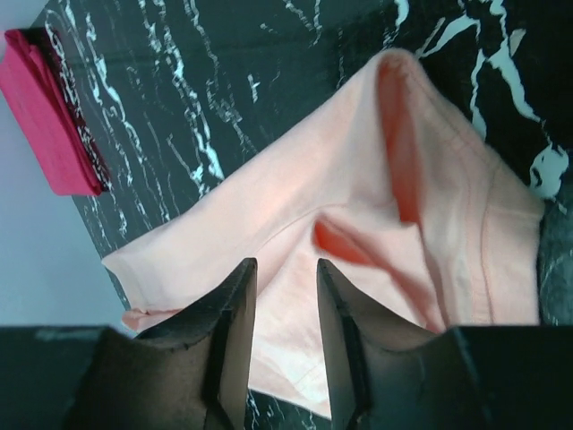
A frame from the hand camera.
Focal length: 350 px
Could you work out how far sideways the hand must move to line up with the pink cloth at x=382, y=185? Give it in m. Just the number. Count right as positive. 0.045
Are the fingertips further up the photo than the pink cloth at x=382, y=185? No.
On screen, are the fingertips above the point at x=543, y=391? Yes.
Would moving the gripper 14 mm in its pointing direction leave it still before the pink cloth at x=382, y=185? Yes.
